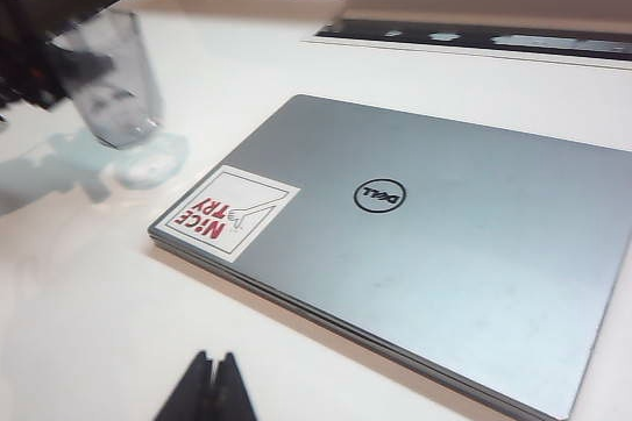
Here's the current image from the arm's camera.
The along-axis distance from the fingertips to the laptop @ (x=454, y=245) works out to 0.219 m.
The fingertips would come level with the white-and-red sticker @ (x=238, y=204) after a forward move of 0.302 m.
With the gripper as reference, the laptop @ (x=454, y=245) sits to the right.
